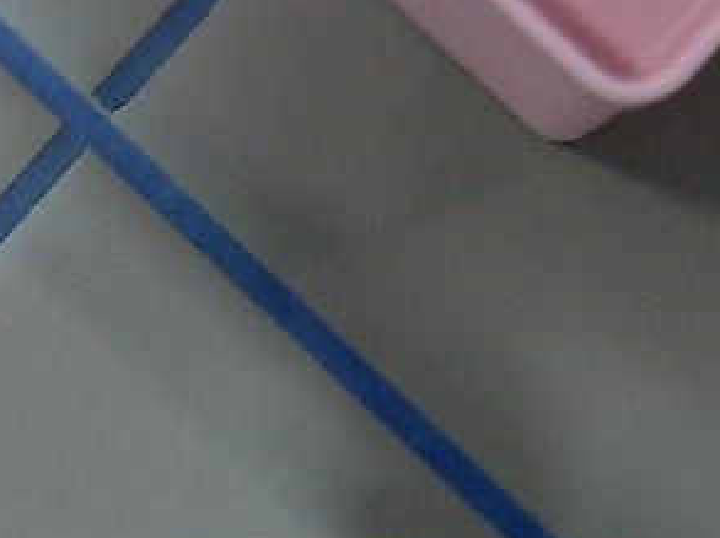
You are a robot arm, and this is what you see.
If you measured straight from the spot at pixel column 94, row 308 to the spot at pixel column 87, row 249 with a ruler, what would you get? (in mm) 18
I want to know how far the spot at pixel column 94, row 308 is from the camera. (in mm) 341
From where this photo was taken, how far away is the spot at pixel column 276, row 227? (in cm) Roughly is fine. 34
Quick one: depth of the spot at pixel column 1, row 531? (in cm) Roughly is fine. 34
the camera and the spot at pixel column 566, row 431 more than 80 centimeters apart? no
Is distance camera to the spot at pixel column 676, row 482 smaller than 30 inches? yes
